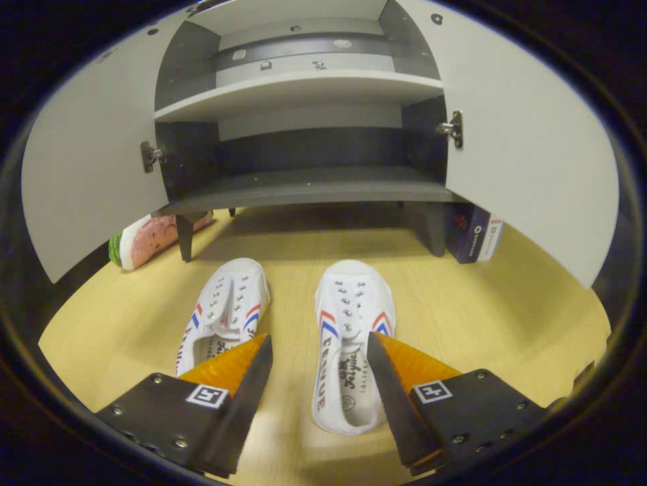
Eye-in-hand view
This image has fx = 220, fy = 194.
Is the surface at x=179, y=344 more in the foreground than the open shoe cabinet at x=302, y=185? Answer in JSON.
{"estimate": true}
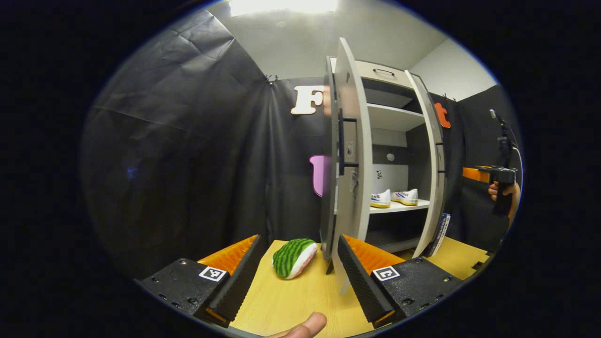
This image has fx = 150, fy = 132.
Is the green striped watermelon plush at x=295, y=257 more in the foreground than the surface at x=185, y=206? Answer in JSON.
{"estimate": false}
